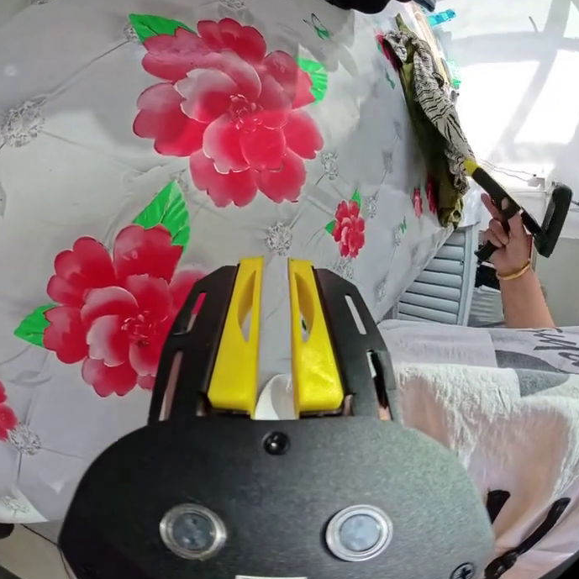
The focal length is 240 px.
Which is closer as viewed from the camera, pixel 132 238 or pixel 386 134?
pixel 132 238

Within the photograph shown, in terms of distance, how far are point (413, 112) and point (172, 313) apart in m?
0.672

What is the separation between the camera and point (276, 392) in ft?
0.809

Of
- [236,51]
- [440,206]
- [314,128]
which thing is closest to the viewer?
[236,51]

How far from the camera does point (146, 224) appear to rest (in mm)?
147

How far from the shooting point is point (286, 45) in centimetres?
18.7

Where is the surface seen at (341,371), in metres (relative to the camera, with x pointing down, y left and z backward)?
(0.026, -0.017, -0.073)

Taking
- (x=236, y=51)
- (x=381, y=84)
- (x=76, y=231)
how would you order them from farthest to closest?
(x=381, y=84)
(x=236, y=51)
(x=76, y=231)

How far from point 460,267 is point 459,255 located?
8.8cm

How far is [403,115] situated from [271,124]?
433mm

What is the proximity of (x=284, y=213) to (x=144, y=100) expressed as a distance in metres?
0.162

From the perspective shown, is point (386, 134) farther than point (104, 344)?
Yes

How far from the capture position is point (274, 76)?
7.35 inches

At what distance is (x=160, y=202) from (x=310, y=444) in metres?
0.170

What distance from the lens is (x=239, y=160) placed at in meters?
0.184

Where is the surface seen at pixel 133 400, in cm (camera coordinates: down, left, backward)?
(9.2, 12.3, -15.5)

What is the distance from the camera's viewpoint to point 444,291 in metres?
1.532

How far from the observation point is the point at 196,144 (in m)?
0.155

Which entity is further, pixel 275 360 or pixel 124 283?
pixel 275 360

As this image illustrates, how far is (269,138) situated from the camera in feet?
0.653

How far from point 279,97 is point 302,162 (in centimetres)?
7.7

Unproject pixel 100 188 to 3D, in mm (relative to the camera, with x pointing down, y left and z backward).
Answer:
(-63, 126, -118)

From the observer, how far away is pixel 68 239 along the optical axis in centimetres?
11.0
